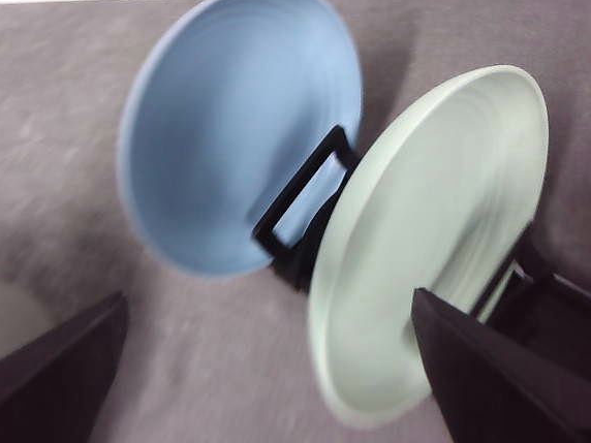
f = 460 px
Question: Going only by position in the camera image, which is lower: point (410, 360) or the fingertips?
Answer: In the camera image, point (410, 360) appears lower than the fingertips.

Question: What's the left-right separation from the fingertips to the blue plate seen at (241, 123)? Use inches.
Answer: From here, 0.8 in to the left.

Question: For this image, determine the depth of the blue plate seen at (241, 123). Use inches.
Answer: Somewhere near 13.2 in.

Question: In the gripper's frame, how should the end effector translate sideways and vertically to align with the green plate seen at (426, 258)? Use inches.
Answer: It's 3.8 in to the right and 2.8 in down.

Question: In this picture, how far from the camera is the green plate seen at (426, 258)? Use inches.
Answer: That's 11.4 in.

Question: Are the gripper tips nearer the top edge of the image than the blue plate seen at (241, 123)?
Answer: No.

